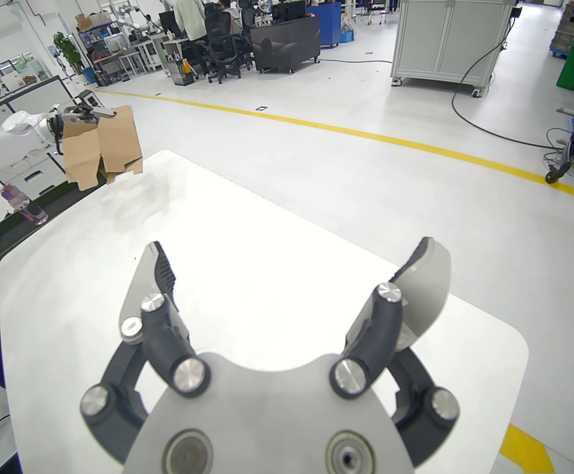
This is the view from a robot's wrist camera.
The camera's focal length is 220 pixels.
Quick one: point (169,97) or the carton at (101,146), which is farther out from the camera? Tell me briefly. My answer is point (169,97).
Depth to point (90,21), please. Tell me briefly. The camera is 8.1 ft from point (90,21).
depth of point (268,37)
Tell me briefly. The depth is 9.1 ft.
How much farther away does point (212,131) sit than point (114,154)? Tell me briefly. 5.7 ft.
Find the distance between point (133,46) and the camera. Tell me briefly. Estimated at 8.8 ft.
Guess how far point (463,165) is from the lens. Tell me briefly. Depth: 4.6 ft.
